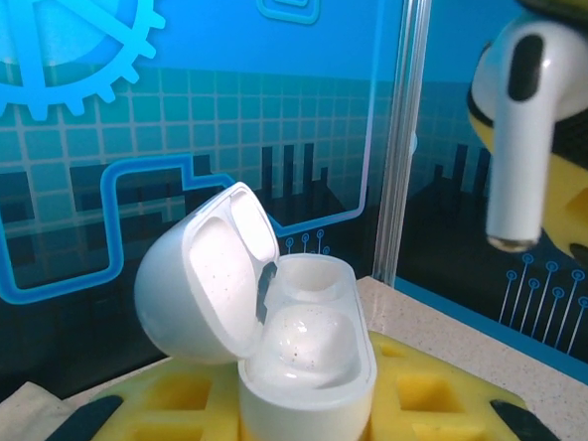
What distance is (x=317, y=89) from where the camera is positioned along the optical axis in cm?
62.8

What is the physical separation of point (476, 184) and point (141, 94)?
1.846 ft

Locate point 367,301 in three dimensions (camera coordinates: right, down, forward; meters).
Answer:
(0.142, 0.155, 0.742)

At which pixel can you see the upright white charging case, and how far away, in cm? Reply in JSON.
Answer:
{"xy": [304, 355], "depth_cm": 6.2}

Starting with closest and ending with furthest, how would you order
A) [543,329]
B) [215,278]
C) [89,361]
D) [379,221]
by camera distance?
1. [215,278]
2. [89,361]
3. [543,329]
4. [379,221]

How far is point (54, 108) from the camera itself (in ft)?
1.338

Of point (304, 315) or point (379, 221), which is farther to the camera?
point (379, 221)

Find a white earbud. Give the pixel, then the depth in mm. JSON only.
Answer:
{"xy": [517, 126], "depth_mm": 46}

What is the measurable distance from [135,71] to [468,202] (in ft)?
1.909

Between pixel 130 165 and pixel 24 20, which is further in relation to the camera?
pixel 130 165

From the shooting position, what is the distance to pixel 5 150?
391 mm

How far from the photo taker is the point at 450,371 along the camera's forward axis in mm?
69

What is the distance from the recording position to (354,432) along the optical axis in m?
0.055

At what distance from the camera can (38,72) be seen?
39.1cm

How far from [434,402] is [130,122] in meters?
0.474

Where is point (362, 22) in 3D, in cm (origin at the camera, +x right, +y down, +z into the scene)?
(11.6, -33.8, 64.9)

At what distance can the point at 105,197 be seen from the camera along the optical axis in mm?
465

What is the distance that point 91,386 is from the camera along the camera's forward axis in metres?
0.516

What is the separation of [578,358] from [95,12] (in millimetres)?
823
